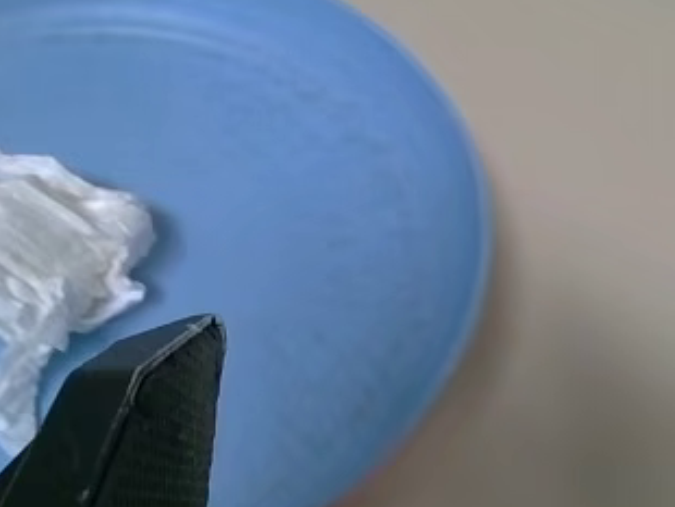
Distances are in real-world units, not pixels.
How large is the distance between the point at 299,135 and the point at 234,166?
2.1cm

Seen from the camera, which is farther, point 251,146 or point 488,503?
point 251,146

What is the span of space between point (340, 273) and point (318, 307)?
0.01 m

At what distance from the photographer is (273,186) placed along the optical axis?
0.23m

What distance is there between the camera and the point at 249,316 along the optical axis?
0.21 metres

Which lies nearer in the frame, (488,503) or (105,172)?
(488,503)

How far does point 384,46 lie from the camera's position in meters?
0.24

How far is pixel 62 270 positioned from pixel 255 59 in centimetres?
9.6

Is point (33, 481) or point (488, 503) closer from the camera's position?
point (33, 481)

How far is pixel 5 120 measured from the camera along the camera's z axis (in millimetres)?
248

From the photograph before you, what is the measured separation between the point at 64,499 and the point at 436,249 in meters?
0.15

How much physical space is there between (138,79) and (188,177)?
0.04 m

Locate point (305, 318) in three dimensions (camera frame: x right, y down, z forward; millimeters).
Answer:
(-7, 16, 206)

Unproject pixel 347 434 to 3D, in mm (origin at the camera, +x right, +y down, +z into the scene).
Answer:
(2, 37, 177)

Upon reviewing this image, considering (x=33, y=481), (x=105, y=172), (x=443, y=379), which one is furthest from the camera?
(x=105, y=172)

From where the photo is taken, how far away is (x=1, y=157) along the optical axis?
22.7 cm

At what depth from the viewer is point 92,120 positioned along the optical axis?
249mm

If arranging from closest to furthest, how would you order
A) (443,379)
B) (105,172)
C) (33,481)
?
(33,481), (443,379), (105,172)

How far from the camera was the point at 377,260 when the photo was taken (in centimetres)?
21.7

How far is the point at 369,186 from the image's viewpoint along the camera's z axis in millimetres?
233

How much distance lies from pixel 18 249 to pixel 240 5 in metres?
0.11

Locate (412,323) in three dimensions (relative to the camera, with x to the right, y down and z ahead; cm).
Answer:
(1.8, 1.6, 19.8)

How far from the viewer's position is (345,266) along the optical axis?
217mm
